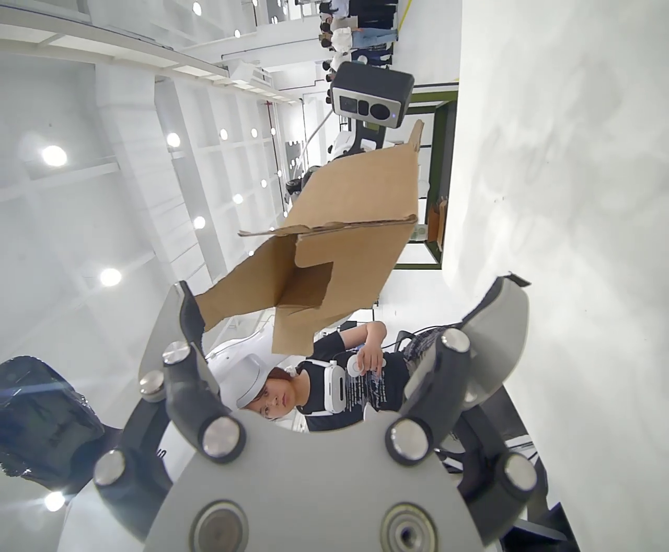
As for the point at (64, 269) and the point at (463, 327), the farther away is the point at (64, 269).
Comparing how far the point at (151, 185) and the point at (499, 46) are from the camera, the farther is the point at (151, 185).
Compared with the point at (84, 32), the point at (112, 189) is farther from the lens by 0.99 meters.
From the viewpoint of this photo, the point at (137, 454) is 0.06 meters away.
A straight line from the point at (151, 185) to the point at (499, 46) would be 5.05 meters long.
